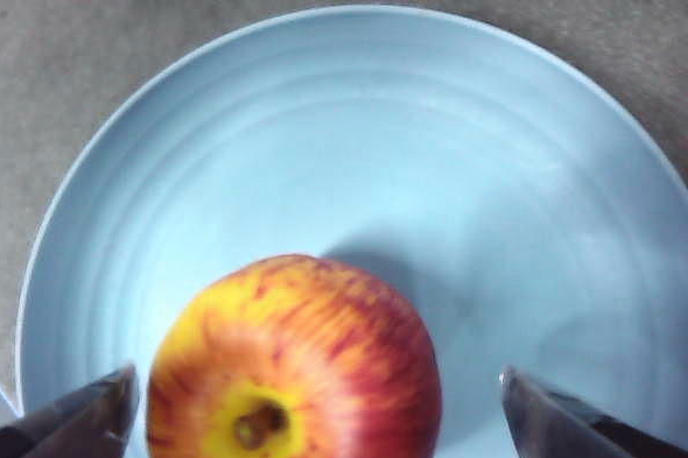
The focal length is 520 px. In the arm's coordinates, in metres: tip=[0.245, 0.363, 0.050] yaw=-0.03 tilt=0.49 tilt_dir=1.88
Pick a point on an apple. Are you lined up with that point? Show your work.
Apple: at (295, 396)
Where the gripper would land: (323, 379)
Offset right in the image ≈ -0.001 m
Offset up in the image ≈ 0.000 m
Image right, in the arm's axes = (cos(yaw), sin(yaw)) = (cos(-0.03), sin(-0.03)) = (1.000, -0.030)
Image up, in the arm's axes = (-sin(yaw), cos(yaw)) = (0.030, 1.000)
Move = offset right × image right + offset up × image up = -0.001 × (1.000, -0.030) + 0.000 × (0.030, 1.000) = (-0.001, 0.000) m
Target = tip + move = (0.245, 0.363) + (-0.001, 0.000) = (0.244, 0.363) m
Length of the move = √((-0.001)² + 0.000²) = 0.001 m
Lined up (within 0.02 m)? 0.001 < 0.02, so yes
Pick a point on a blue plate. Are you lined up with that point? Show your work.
Blue plate: at (416, 146)
Where the gripper would land: (323, 379)
Offset right in the image ≈ 0.023 m
Offset up in the image ≈ 0.068 m
Image right, in the arm's axes = (cos(yaw), sin(yaw)) = (cos(-0.03), sin(-0.03)) = (1.000, -0.030)
Image up, in the arm's axes = (-sin(yaw), cos(yaw)) = (0.030, 1.000)
Move = offset right × image right + offset up × image up = 0.023 × (1.000, -0.030) + 0.068 × (0.030, 1.000) = (0.025, 0.067) m
Target = tip + move = (0.245, 0.363) + (0.025, 0.067) = (0.270, 0.430) m
Length of the move = √(0.025² + 0.067²) = 0.072 m
Lined up (within 0.02 m)? 0.072 ≥ 0.02, so no
